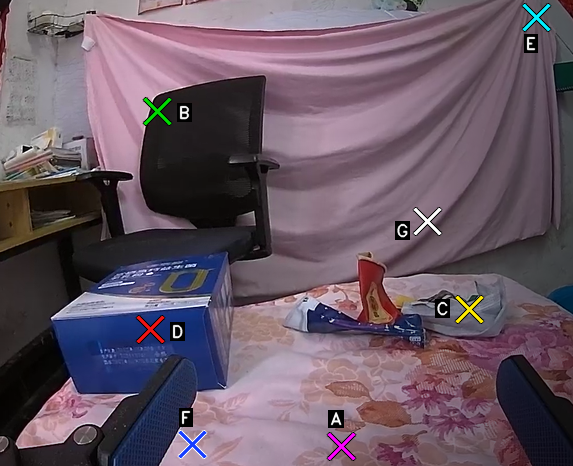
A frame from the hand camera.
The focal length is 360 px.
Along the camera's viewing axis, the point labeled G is 123 cm out.
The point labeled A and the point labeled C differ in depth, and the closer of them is the point labeled A.
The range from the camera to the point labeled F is 19 cm.
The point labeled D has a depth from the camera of 26 cm.
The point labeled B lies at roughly 117 cm from the camera.
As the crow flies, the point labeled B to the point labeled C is 120 cm.
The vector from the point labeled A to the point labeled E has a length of 175 cm.
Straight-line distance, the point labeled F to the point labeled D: 10 cm.
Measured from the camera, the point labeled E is 107 cm away.
